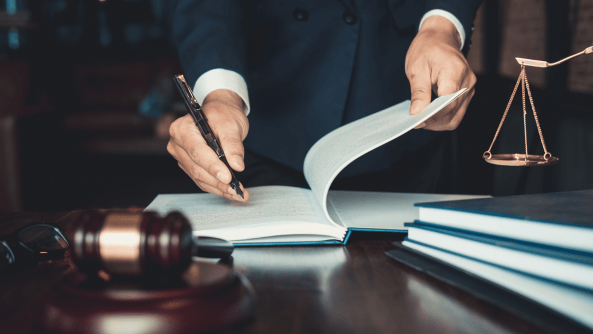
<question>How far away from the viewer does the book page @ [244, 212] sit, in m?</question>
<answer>0.68 m</answer>
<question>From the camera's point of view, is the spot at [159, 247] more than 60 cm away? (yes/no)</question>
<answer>no</answer>
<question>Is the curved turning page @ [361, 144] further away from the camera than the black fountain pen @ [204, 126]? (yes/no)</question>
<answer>no</answer>
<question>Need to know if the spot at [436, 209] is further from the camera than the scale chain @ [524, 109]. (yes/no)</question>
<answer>no</answer>
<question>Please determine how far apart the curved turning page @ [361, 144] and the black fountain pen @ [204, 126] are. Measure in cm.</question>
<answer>20 cm</answer>
